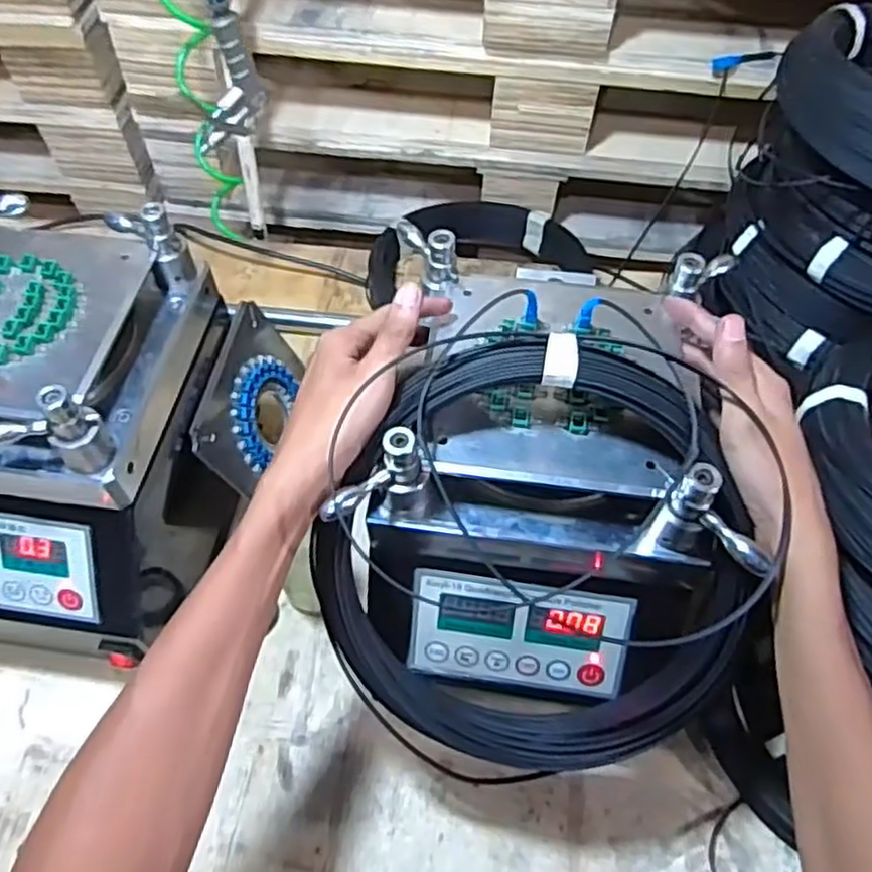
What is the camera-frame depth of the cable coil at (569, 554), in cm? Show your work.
Edge pixels: (310, 562), (771, 562)
True size across the line of sight ≈ 29.6 cm
Size in the image = 771 − 310 = 461 px
Focal length ≈ 740 px
Distance from the camera = focal length × true size / size in the image = 740 × 29.6 / 461 = 47.5 cm
